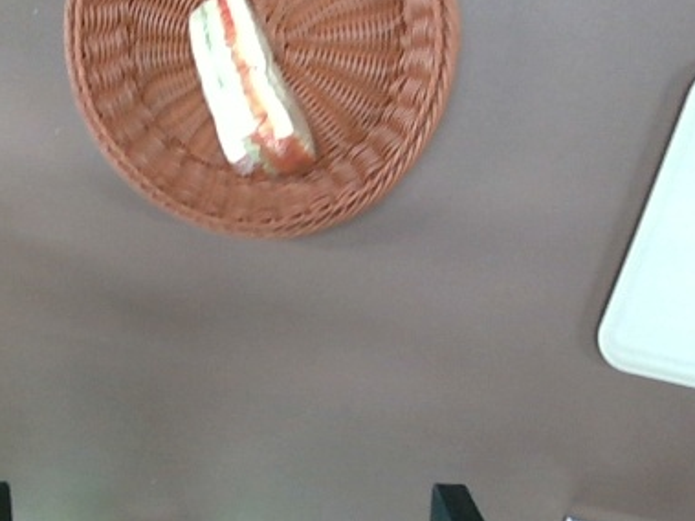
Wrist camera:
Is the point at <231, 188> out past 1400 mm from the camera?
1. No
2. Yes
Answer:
1
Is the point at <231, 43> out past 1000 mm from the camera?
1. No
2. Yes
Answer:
1
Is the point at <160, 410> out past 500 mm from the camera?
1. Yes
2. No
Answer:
1
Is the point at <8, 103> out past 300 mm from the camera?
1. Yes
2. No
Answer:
1
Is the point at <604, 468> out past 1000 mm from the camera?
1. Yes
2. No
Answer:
2
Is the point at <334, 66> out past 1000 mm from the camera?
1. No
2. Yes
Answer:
1
